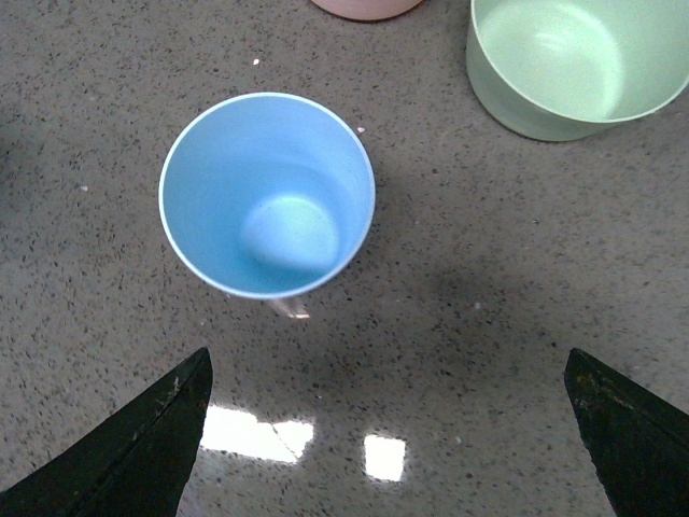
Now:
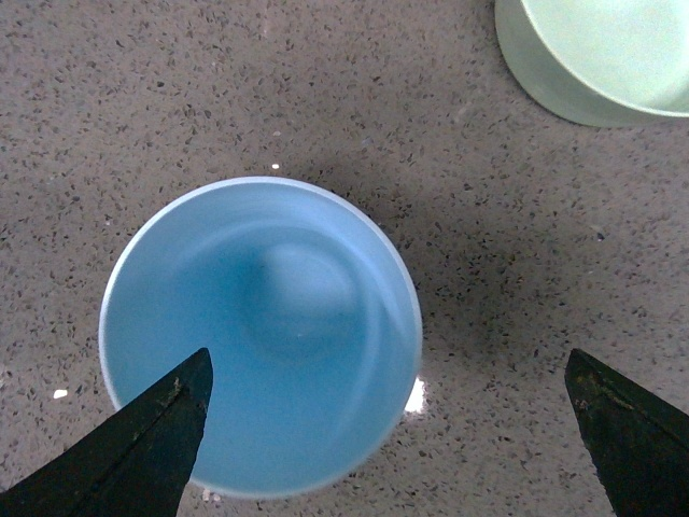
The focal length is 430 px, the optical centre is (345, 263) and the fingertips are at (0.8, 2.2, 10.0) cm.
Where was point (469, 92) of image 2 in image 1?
[443, 104]
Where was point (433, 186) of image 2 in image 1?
[408, 167]
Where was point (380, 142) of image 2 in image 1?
[372, 131]
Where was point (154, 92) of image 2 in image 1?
[210, 74]
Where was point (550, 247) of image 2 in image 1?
[495, 224]
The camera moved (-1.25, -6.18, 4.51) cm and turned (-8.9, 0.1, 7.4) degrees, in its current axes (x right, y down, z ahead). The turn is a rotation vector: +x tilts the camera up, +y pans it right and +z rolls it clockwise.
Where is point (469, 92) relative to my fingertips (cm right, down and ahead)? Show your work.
Same point in image 1: (443, 104)
Lens distortion: small
With the camera's turn undone = (443, 104) rotated by (8.9, -0.1, -7.4) degrees = (422, 10)
Shift in y = 10 - 92 = -82 px
Pixels from centre = 10 - 263 = -253 px
Depth = (focal length × move down - pixels from centre × move ahead) / shift = (430 × (-6.18) - (-253) × 4.51) / (-82) = (-2657.4 - (-1141.03)) / (-82) = -1516.37 / (-82) = 18.5 cm
Right of the camera = (x - centre x) × depth / focal length = (469 - 345) × 18.5 / 430 = 5.3 cm
Down from the camera = (y - centre y) × depth / focal length = (92 - 263) × 18.5 / 430 = -7.4 cm
Offset = (right, down, depth) - fingertips = (5.3, -7.4, 18.5) - (0.8, 2.2, 10.0) = (4.5, -9.6, 8.5) cm
Would the fingertips close on that exact spot? no
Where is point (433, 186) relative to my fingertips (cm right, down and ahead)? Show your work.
Same point in image 1: (408, 167)
Lens distortion: small
With the camera's turn undone = (408, 167) rotated by (8.9, -0.1, -7.4) degrees = (392, 86)
Shift in y = 86 - 186 = -100 px
Pixels from centre = 86 - 263 = -177 px
Depth = (focal length × move down - pixels from centre × move ahead) / shift = (430 × (-6.18) - (-177) × 4.51) / (-100) = (-2657.4 - (-798.27)) / (-100) = -1859.13 / (-100) = 18.6 cm
Right of the camera = (x - centre x) × depth / focal length = (433 - 345) × 18.6 / 430 = 3.8 cm
Down from the camera = (y - centre y) × depth / focal length = (186 - 263) × 18.6 / 430 = -3.3 cm
Offset = (right, down, depth) - fingertips = (3.8, -3.3, 18.6) - (0.8, 2.2, 10.0) = (3.0, -5.5, 8.6) cm
Would the fingertips close on that exact spot? no
